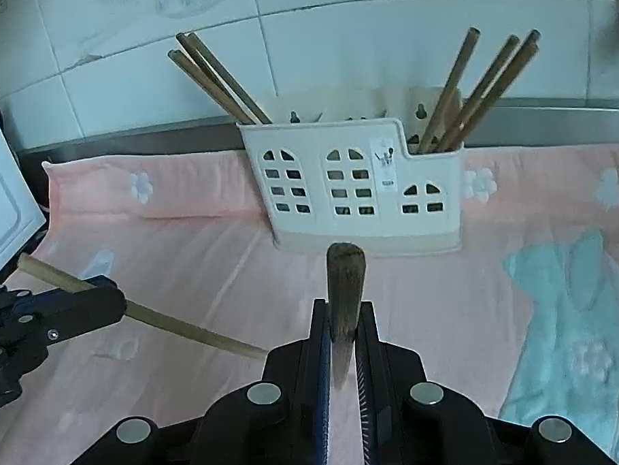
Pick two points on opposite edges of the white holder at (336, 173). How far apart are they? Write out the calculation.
Physical size ≈ 18.7 cm
Edge pixels: (254, 175), (460, 169)
Apparent size = √((460 − 254)² + (175 − 169)²) = 206 px
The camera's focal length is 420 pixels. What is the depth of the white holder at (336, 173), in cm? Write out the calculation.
Distance from the camera = focal length × physical size ÷ apparent size = 420 × 18.7 ÷ 206 = 38.1 cm
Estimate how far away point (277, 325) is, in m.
0.350
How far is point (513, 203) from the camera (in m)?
0.406
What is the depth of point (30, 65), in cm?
48.5
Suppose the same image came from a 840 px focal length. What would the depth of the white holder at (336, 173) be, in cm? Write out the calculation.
Distance from the camera = focal length × physical size ÷ apparent size = 840 × 18.7 ÷ 206 = 76.3 cm
